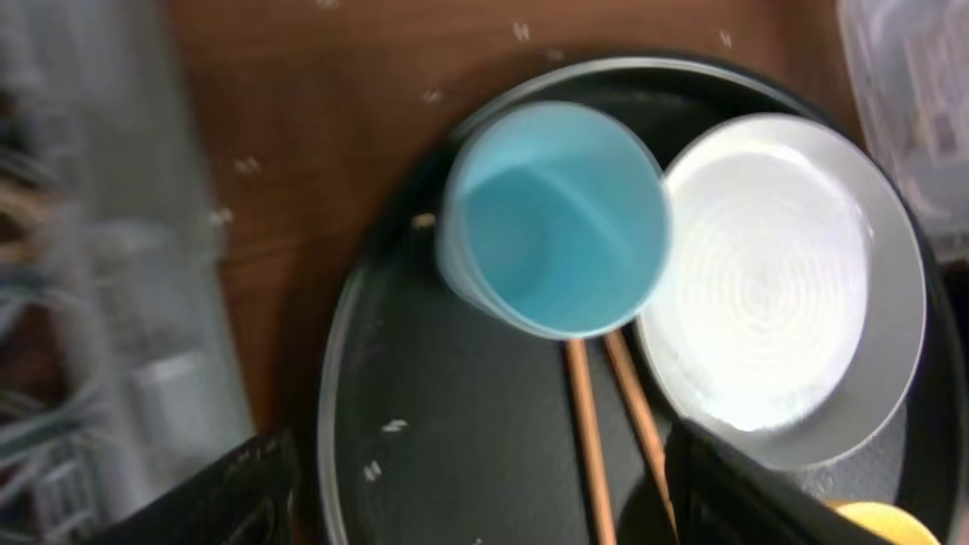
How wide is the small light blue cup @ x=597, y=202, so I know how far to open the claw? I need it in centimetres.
Looks like 7.8 centimetres.

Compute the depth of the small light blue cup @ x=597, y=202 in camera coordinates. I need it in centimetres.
The small light blue cup @ x=597, y=202 sits about 18.3 centimetres away.

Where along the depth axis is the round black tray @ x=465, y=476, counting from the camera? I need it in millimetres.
229 millimetres.

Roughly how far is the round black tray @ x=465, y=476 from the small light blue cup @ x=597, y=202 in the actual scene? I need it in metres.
Approximately 0.139 metres.

